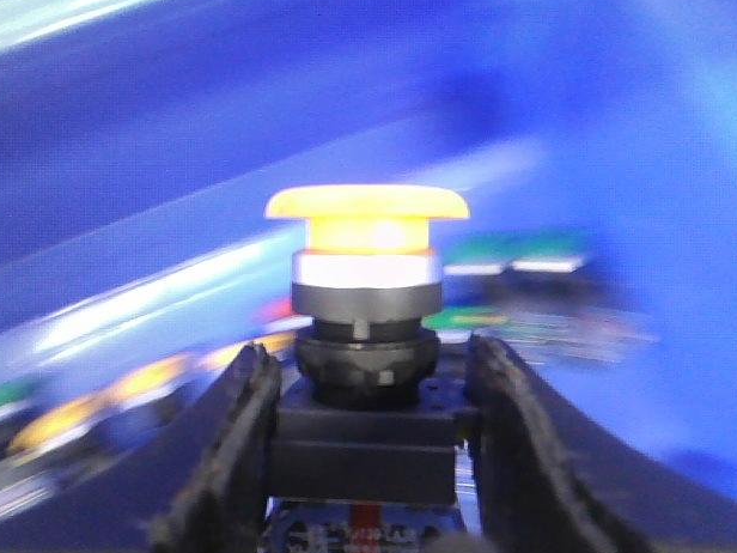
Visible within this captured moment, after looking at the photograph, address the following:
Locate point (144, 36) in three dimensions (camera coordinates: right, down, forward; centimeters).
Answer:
(-9.6, -10.3, 25.1)

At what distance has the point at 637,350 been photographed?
1.035 feet

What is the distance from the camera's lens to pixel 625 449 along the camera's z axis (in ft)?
0.271

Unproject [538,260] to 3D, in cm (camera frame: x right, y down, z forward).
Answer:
(9.7, -0.9, 33.8)

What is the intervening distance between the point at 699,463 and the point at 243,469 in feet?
0.915

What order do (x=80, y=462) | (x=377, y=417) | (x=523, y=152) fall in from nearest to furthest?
(x=377, y=417) < (x=80, y=462) < (x=523, y=152)

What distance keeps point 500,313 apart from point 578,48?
0.141 metres

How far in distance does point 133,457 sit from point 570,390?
299 mm

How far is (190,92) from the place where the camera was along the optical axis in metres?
0.294

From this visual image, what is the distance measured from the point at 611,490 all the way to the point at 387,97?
33.1 cm

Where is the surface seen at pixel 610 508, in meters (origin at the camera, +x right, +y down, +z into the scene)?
(0.026, 0.025, 0.066)

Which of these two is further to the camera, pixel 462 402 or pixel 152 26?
pixel 152 26

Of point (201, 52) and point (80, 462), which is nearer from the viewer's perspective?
point (201, 52)

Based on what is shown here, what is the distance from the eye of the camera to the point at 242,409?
9.7 cm

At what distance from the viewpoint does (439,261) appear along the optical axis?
0.114m

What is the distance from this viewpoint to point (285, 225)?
1.238 ft

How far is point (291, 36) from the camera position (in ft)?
0.945

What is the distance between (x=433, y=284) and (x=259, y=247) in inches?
10.84

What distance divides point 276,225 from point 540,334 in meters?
0.174

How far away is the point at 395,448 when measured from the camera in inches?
3.40

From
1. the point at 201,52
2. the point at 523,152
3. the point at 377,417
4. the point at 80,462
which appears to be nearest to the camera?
the point at 377,417

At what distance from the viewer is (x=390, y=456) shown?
92 mm

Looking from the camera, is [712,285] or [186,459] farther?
[712,285]
